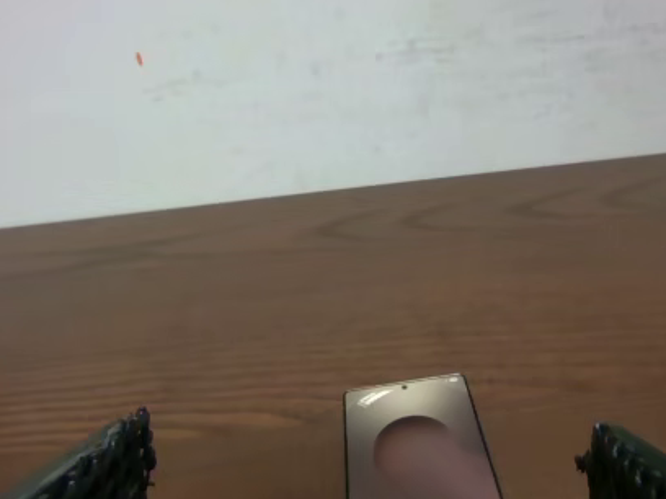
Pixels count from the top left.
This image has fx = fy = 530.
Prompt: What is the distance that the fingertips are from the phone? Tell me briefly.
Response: 0.189 m, roughly.

